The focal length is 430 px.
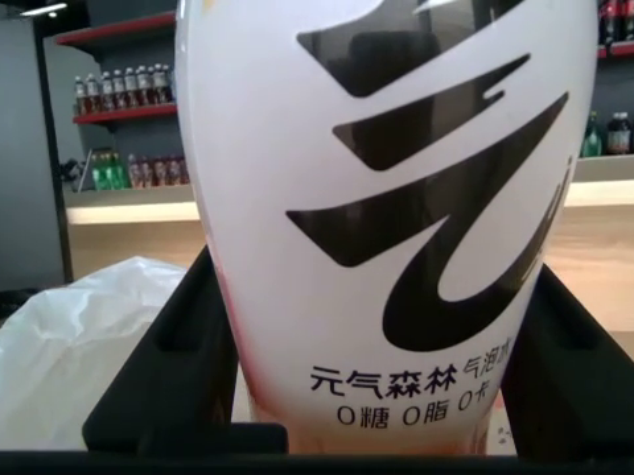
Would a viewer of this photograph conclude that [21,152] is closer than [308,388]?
No

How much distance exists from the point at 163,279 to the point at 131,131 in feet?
6.29

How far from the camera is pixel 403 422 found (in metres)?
0.08

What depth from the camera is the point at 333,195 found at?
0.197ft

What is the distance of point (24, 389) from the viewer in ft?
0.81

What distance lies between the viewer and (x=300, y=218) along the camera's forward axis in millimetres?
62

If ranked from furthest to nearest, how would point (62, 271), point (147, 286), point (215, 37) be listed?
point (62, 271) → point (147, 286) → point (215, 37)

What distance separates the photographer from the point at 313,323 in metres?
0.07

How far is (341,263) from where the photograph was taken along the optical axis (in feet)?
0.21

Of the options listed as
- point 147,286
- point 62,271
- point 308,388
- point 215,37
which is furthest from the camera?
point 62,271

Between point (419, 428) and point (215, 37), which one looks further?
point (419, 428)

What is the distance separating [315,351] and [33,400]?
0.25 metres

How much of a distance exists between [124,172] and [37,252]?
163.0 cm

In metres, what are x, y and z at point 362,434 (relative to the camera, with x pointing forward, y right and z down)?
(0.080, 0.008, 0.037)

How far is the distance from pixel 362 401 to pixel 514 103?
54 mm

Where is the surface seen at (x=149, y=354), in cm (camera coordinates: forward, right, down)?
(7.8, -3.0, 2.1)

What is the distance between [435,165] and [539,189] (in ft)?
0.06

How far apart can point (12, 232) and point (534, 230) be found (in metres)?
0.53

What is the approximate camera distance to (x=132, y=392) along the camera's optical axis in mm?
70

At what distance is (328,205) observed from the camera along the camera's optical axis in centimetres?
6.1

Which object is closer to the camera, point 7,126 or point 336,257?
point 336,257

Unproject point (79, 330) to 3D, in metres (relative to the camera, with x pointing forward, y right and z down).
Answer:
(0.280, -0.152, 0.060)

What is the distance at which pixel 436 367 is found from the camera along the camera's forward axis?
0.07 meters
